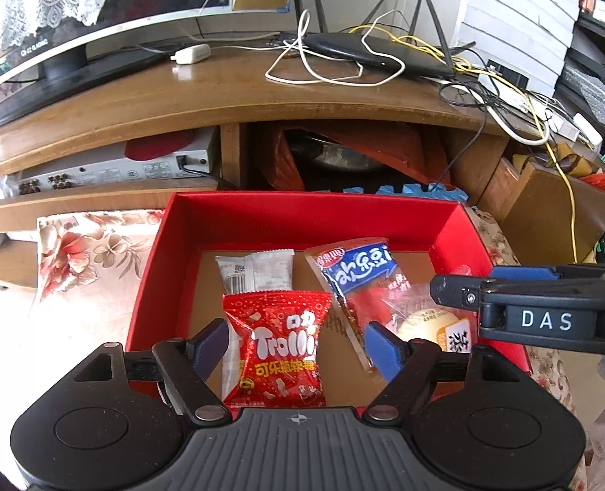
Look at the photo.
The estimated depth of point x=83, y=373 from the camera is 0.06 meters.
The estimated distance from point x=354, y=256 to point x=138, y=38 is 0.67 meters.
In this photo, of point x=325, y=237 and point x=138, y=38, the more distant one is point x=138, y=38.
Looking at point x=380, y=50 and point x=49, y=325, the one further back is point x=380, y=50.
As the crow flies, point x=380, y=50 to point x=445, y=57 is 0.13 meters.
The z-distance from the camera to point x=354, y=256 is 0.26 meters.
